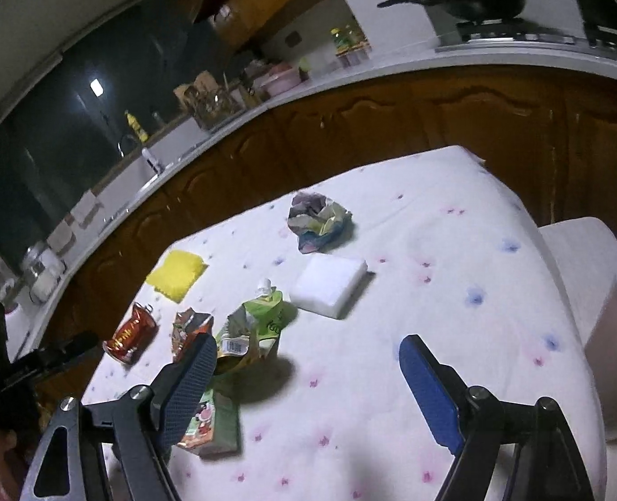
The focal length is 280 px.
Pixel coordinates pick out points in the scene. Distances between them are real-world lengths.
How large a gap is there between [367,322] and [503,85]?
63.9 cm

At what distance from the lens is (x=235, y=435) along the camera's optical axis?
184 millimetres

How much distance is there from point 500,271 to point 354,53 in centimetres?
129.3

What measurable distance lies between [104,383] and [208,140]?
50.11 inches

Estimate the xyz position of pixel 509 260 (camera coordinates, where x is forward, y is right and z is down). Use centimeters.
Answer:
(18.6, 16.8, 0.6)

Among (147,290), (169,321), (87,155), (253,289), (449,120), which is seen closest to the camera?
(253,289)

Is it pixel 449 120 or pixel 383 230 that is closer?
pixel 383 230

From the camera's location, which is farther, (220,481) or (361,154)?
(361,154)

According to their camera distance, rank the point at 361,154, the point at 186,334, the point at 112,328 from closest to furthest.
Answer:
the point at 186,334 < the point at 361,154 < the point at 112,328

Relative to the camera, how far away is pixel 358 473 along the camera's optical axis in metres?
0.130

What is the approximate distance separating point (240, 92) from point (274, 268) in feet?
5.582

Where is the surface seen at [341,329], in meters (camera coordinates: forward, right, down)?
(0.227, 0.028, 0.067)

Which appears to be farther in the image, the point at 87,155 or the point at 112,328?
the point at 87,155

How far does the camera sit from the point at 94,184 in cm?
141.4

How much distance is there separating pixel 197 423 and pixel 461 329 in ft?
0.733

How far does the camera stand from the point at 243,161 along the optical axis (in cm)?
136.0

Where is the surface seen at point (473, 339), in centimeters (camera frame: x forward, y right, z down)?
(16.2, 11.7, 6.2)

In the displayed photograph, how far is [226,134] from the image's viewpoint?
4.211 feet

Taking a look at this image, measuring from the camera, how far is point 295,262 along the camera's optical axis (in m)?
0.330

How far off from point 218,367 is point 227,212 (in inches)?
50.21

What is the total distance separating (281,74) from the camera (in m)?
1.576

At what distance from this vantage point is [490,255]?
0.200 m

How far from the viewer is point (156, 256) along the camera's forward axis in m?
1.245
